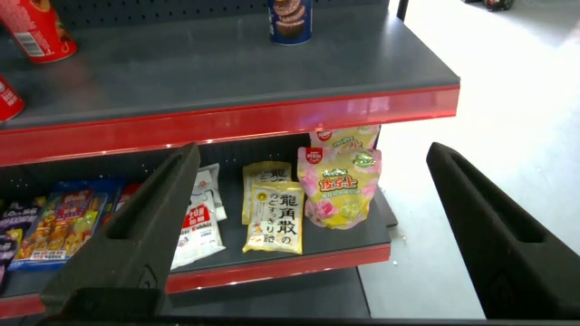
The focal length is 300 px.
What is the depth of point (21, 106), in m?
0.35
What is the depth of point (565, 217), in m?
1.40
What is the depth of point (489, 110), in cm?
192.3
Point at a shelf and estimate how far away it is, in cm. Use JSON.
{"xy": [272, 109], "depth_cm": 33.9}
